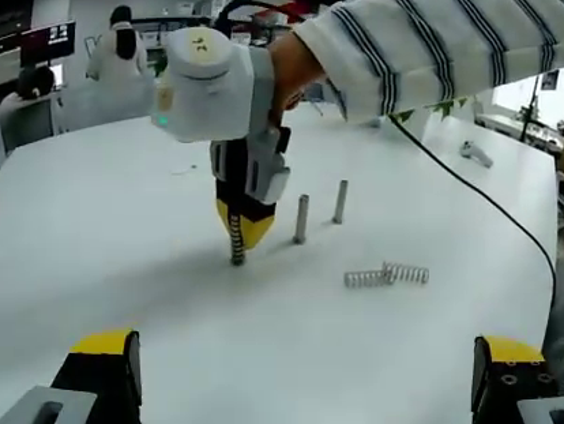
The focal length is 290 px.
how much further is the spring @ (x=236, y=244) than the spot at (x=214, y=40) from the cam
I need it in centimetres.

Relative to the camera, the spring @ (x=236, y=244) is deeper than the spot at (x=214, y=40) by 13.3 cm.

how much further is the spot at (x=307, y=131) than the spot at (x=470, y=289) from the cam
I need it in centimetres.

Relative to the camera, the spot at (x=307, y=131) is deeper than the spot at (x=470, y=289) by 55.5 cm.

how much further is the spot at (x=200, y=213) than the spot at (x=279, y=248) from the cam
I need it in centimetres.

Relative to the camera, the spot at (x=200, y=213) is deeper than the spot at (x=279, y=248) by 5.8 cm.

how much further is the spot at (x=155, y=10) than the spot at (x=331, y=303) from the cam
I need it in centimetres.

Relative to the camera, the spot at (x=155, y=10) is deeper than the spot at (x=331, y=303) by 410.8 cm.

